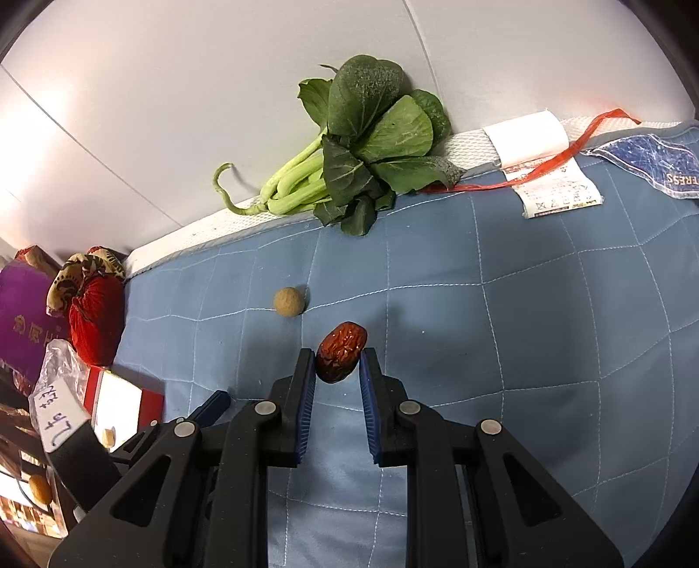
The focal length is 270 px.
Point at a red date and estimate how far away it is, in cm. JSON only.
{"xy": [341, 357], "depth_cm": 11.9}
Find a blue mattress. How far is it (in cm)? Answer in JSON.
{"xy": [524, 332], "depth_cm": 12.2}
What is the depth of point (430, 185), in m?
0.193
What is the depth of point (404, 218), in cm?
19.3
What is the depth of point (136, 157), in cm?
23.9
